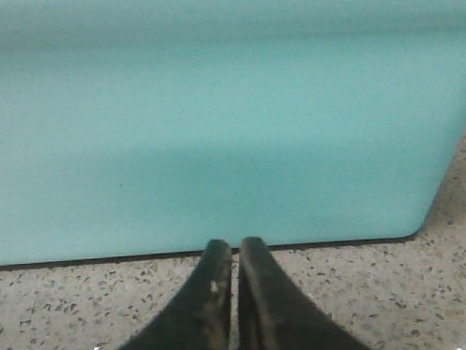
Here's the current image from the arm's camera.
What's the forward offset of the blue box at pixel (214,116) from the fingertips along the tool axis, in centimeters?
~3.5cm
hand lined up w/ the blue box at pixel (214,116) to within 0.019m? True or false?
false
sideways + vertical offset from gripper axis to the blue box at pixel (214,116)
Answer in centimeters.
0.4cm left / 3.7cm up
